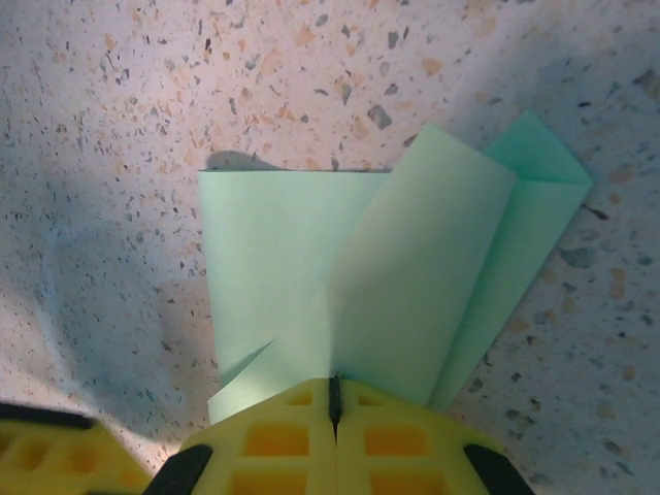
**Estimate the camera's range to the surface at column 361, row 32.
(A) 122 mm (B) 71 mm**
(B)

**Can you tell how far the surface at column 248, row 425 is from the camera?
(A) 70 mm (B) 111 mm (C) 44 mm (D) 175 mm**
(A)

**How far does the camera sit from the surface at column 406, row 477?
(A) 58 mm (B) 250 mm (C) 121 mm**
(A)

